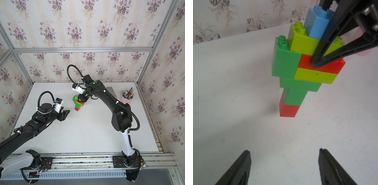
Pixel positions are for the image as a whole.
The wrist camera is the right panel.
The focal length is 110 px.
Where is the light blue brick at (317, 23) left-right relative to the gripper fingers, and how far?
2.8 cm to the right.
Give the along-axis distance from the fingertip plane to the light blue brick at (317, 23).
About 5.5 cm.
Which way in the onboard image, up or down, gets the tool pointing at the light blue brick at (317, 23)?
Up.
